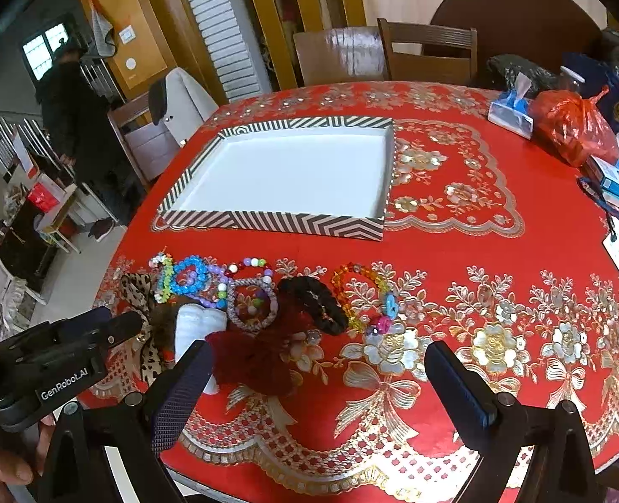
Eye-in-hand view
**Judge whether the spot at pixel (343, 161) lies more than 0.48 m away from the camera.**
no

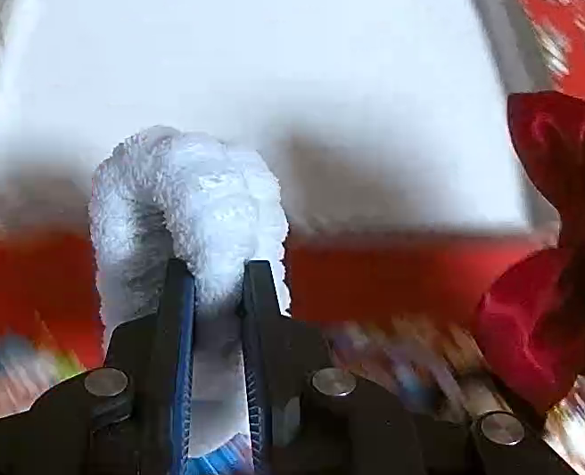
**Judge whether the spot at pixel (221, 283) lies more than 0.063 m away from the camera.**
yes

